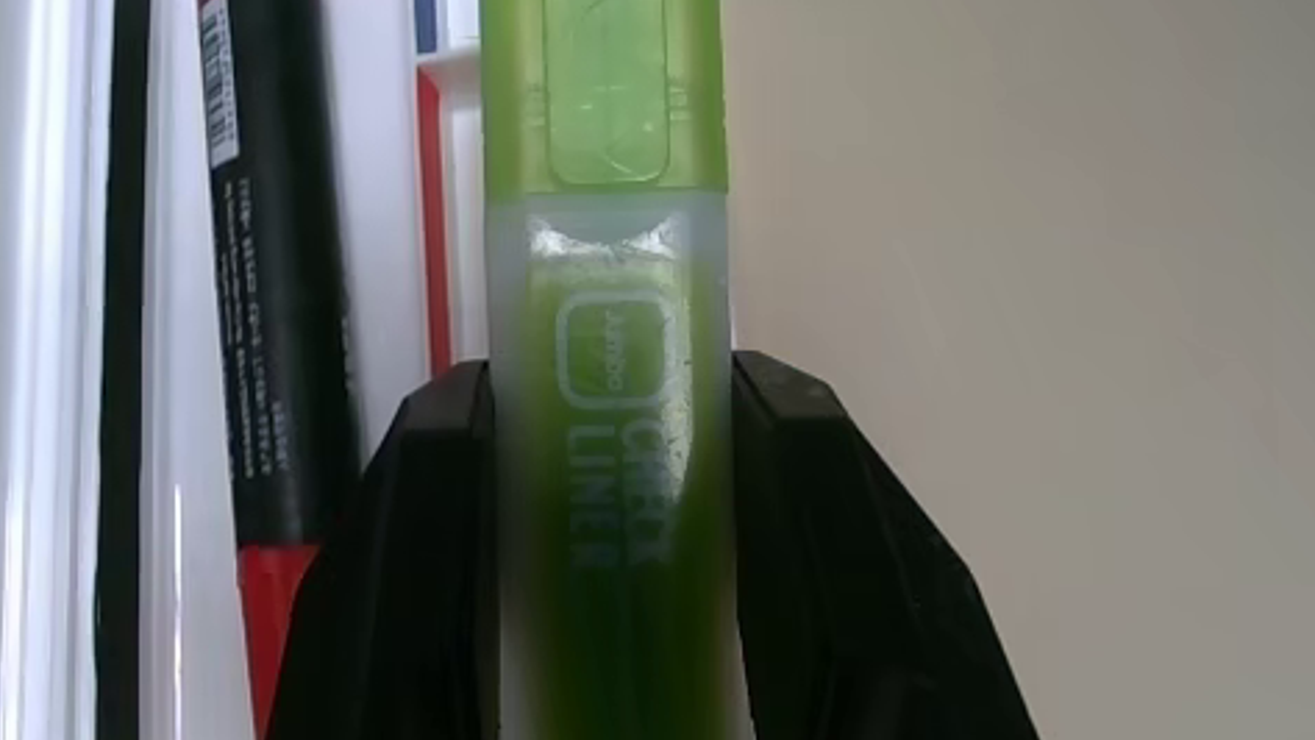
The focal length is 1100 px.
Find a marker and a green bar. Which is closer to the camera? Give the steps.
Marker: pixel (268, 299), depth: about 14.9 cm
Green bar: pixel (596, 240), depth: about 10.4 cm
Compare the depths: 10.4 < 14.9
Closer to the camera: green bar
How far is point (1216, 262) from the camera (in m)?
0.14
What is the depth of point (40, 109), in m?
0.16
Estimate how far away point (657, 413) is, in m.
0.10
